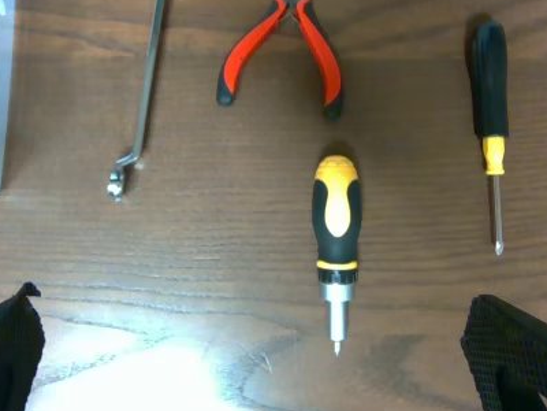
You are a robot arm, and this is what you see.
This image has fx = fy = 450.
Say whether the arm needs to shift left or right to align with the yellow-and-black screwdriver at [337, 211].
Right
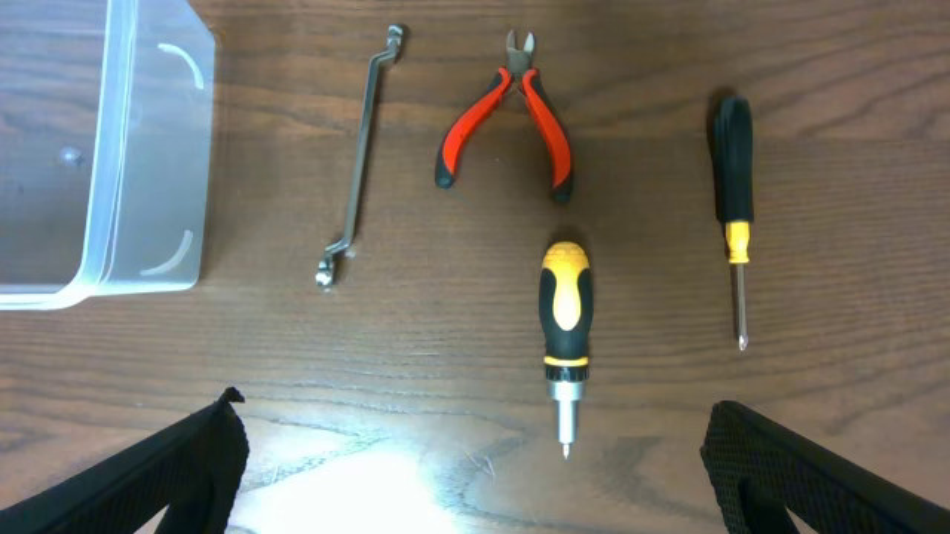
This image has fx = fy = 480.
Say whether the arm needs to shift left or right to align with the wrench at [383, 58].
Left
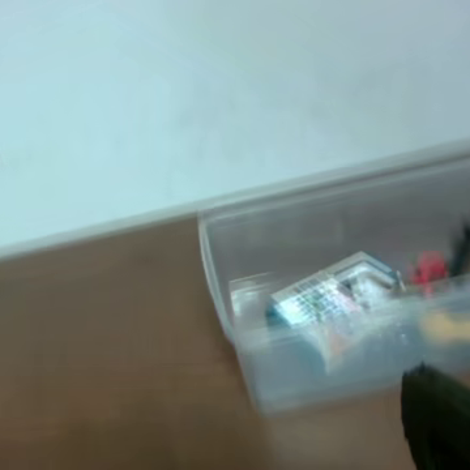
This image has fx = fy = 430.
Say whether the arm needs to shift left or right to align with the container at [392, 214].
Right
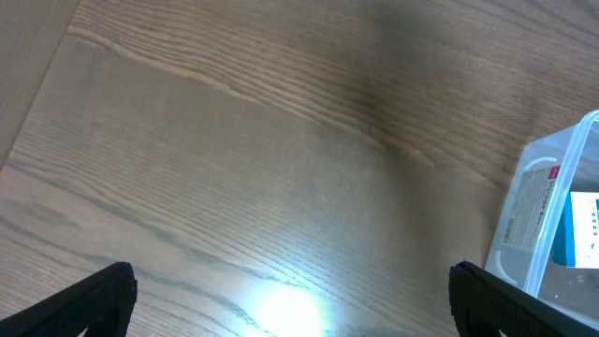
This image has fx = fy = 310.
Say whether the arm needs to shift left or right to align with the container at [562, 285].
Right
